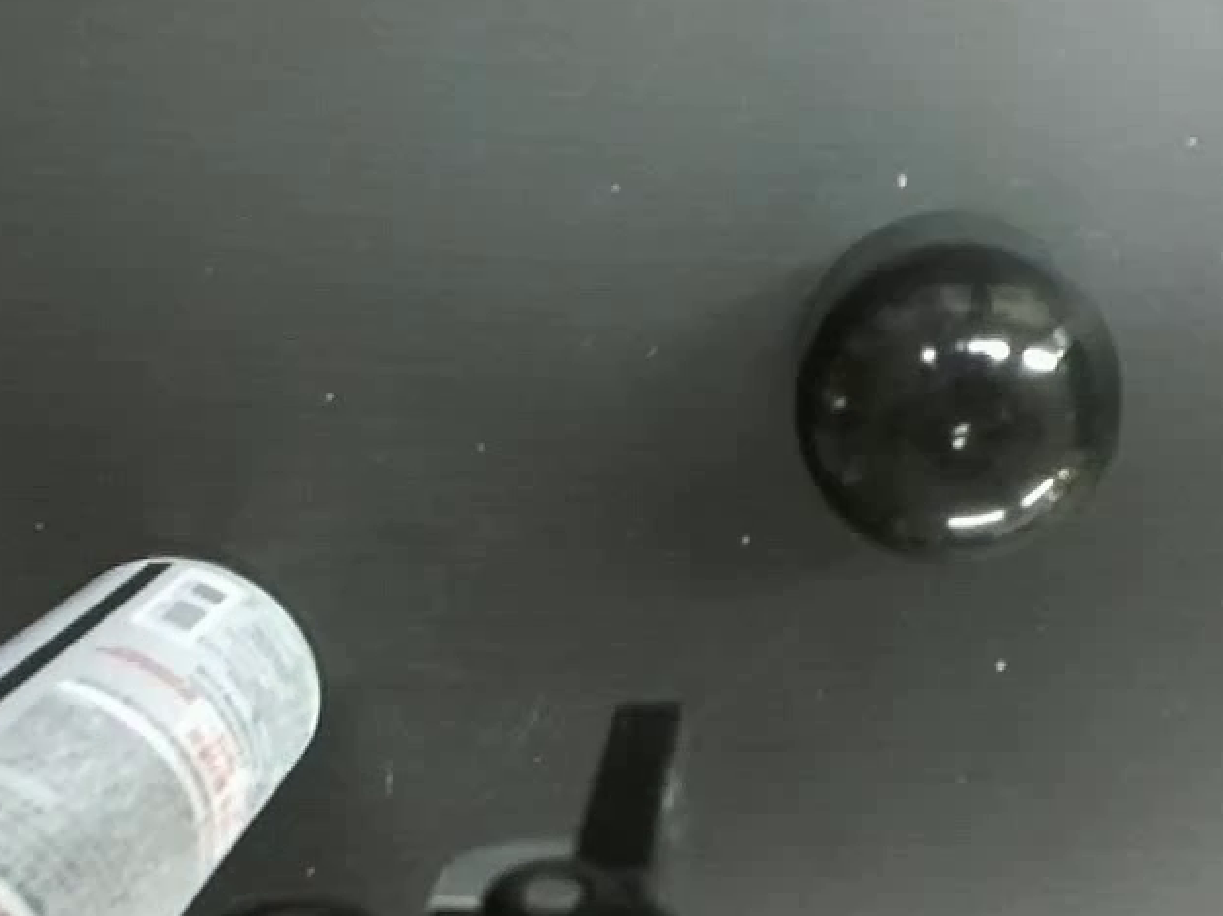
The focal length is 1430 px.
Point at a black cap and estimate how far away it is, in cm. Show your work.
Location: (962, 399)
Edges: (796, 385), (1120, 385)
Span in the image = 1120 - 796 = 324 px
True span: about 5.1 cm
Depth = focal length * true span / span in the image = 1430 * 5.1 / 324 = 22.5 cm
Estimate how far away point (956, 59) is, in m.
0.24
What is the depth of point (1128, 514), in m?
0.28
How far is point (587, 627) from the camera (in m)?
0.29
